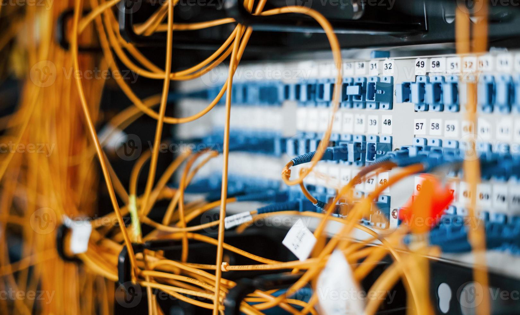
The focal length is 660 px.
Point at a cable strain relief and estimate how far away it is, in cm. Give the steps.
Pixel: (278, 207)
Opposite edges: (256, 211), (298, 204)
Size in pixels = √((298 - 256)² + (211 - 204)²) = 43 px
True size ≈ 3.2 cm
Depth = focal length × true size / size in pixels = 660 × 3.2 / 43 = 49.1 cm
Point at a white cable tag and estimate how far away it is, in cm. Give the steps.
Pixel: (299, 240)
Opposite edges: (296, 221), (303, 260)
Size in pixels = √((303 - 296)² + (260 - 221)²) = 40 px
True size ≈ 2.7 cm
Depth = focal length × true size / size in pixels = 660 × 2.7 / 40 = 44.6 cm
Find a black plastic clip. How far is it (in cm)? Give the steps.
Pixel: (254, 286)
Opposite edges: (224, 302), (301, 273)
Size in pixels = √((301 - 224)² + (302 - 273)²) = 82 px
True size ≈ 5.1 cm
Depth = focal length × true size / size in pixels = 660 × 5.1 / 82 = 41.0 cm
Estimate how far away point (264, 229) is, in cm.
56.3
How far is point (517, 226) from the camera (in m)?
0.390
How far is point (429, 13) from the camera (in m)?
0.429
